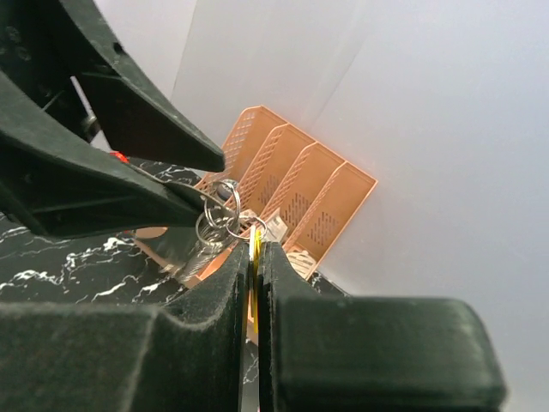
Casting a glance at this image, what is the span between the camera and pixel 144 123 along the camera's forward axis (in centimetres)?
18.8

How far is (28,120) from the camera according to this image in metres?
0.13

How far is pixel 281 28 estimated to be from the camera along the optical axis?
0.75 metres

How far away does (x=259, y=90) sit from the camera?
0.82m

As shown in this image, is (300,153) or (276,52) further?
(276,52)

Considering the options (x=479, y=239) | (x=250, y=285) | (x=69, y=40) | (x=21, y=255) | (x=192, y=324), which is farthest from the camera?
(x=479, y=239)

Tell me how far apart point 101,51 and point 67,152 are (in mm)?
59

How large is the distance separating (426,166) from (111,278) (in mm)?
643

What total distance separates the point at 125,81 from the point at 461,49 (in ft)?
2.11

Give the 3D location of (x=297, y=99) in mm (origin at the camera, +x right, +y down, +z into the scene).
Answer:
(51, -254, 785)

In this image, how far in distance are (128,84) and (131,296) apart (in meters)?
0.49

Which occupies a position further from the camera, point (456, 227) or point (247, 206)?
point (247, 206)

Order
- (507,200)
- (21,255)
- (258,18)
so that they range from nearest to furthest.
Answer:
(21,255) → (507,200) → (258,18)

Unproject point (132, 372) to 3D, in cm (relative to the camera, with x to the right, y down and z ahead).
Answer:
(-1.3, 1.5, 3.1)

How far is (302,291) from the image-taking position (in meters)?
0.09

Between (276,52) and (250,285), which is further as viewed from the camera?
(276,52)

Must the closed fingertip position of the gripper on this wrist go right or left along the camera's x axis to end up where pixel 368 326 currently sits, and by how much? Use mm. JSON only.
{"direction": "right", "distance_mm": 17}

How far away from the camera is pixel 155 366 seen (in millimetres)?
37

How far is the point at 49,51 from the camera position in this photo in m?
0.16

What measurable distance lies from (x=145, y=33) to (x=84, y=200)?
0.75 metres

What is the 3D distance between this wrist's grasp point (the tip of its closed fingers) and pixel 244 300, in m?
0.04

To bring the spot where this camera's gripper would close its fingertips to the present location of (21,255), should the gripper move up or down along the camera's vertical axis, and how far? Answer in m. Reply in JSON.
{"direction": "down", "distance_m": 0.060}

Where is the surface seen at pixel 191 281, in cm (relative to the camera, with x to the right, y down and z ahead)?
(-15.8, 13.7, 63.7)

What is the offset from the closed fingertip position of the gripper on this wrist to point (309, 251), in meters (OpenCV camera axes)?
(0.094, 0.088, 0.702)

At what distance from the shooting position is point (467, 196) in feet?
2.19

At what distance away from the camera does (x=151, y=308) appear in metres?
0.04

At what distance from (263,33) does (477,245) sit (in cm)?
65.6
